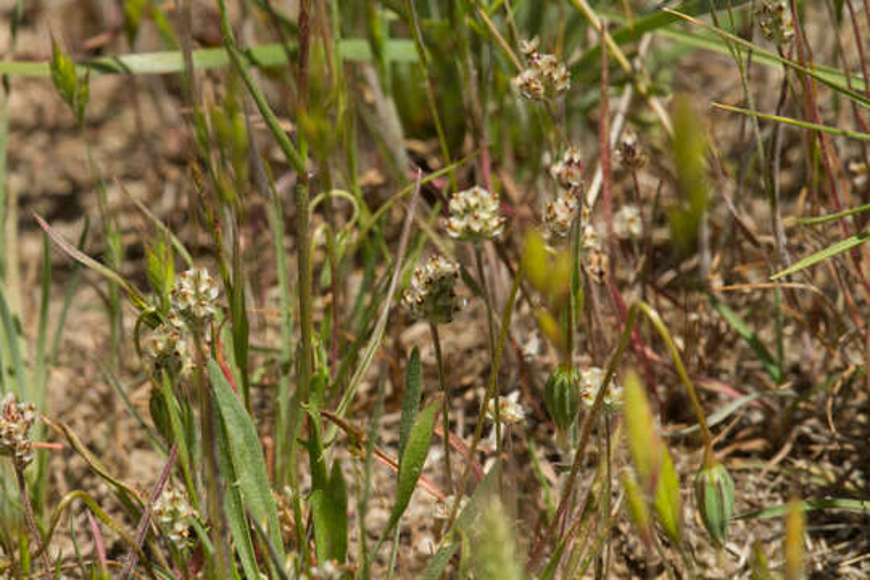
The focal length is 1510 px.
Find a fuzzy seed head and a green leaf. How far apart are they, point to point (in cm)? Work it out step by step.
Fuzzy seed head: at (434, 290), depth ~ 20.2 cm
Green leaf: at (245, 456), depth ~ 21.2 cm
Gap in the image plane ~ 3.5 cm
Depth gap = 21.2 - 20.2 = 1.0 cm
Total distance = sqrt(gap in the image plane**2 + depth gap**2) = sqrt(3.5**2 + 1.0**2) = 3.6 cm
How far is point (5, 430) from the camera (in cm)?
20.6
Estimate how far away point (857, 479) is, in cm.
25.1
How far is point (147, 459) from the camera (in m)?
0.280
